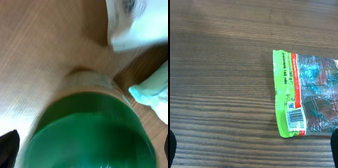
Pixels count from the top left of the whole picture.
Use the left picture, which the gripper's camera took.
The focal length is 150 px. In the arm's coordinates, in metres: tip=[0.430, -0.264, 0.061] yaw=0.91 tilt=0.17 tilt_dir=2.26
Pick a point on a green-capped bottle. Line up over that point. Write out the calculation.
Green-capped bottle: at (88, 133)
Going straight down, the gripper lands at: (89, 102)
Error right in the image ≈ -0.002 m
Error up in the image ≈ 0.020 m (measured parallel to the ground, though from here the point appears below the landing spot)
Image right, in the arm's axes = (cos(yaw), sin(yaw)) = (cos(0.91), sin(0.91)) = (0.614, 0.790)
Image up, in the arm's axes = (-sin(yaw), cos(yaw)) = (-0.790, 0.614)
Move = error right · image right + error up · image up = -0.002 · (0.614, 0.790) + 0.020 · (-0.790, 0.614) = (-0.017, 0.011) m
Goal = tip + move = (0.430, -0.264) + (-0.017, 0.011) = (0.413, -0.253) m
Length of the move = √((-0.017)² + 0.011²) = 0.02025 m
Lined up before moving (within 0.02 m)? 0.02025 ≥ 0.02, so no
